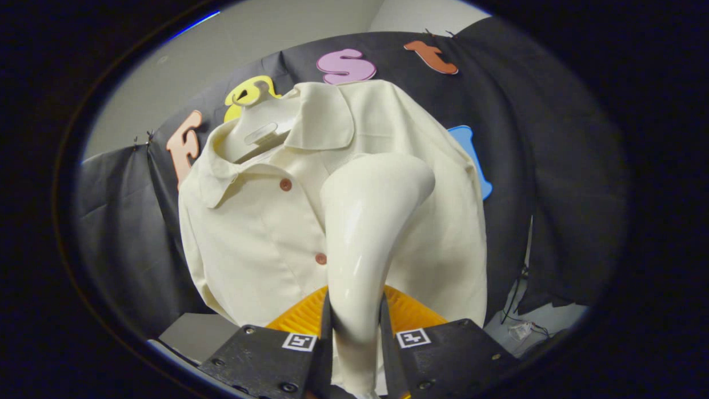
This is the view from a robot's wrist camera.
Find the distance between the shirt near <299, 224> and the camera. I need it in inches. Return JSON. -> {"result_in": 7.6}
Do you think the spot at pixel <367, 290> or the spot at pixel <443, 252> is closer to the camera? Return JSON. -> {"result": "spot at pixel <367, 290>"}
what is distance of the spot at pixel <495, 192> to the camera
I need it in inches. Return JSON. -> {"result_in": 20.0}
